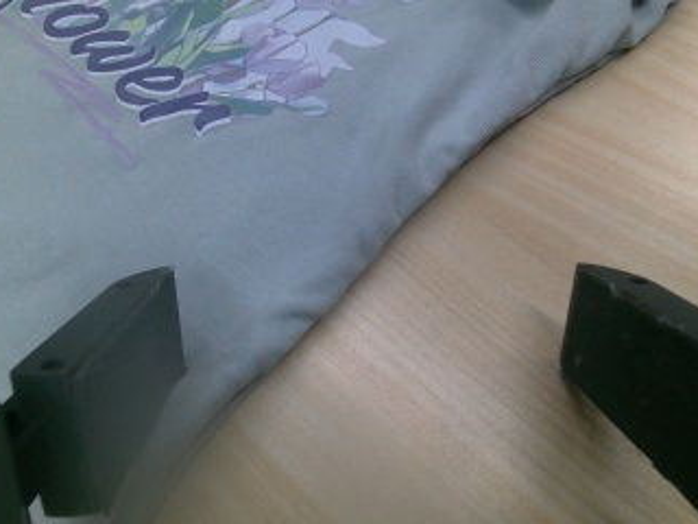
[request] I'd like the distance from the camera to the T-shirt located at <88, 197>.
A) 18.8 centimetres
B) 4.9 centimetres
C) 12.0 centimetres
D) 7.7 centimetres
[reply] C
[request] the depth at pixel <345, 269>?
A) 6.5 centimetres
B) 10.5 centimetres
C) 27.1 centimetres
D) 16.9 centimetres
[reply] B
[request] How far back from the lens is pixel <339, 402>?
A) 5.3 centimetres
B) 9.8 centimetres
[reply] B
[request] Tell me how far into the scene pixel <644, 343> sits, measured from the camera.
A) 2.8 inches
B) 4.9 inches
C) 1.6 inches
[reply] A
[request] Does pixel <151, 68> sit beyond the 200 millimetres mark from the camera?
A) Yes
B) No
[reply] B
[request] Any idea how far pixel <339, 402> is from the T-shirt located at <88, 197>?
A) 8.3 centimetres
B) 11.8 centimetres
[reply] A
